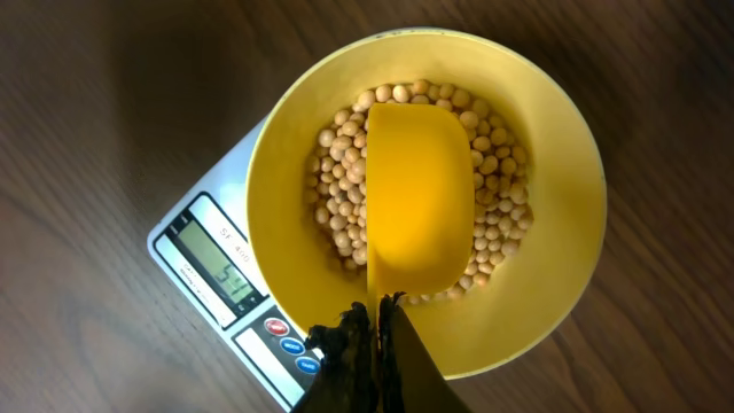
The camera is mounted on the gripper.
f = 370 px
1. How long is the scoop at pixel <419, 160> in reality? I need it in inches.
2.2
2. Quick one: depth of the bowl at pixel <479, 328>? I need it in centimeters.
14.3
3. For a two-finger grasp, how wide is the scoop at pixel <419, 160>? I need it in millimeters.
31
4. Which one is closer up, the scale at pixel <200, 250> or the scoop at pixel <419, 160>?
scoop
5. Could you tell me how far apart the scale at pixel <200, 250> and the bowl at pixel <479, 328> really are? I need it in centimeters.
15.4
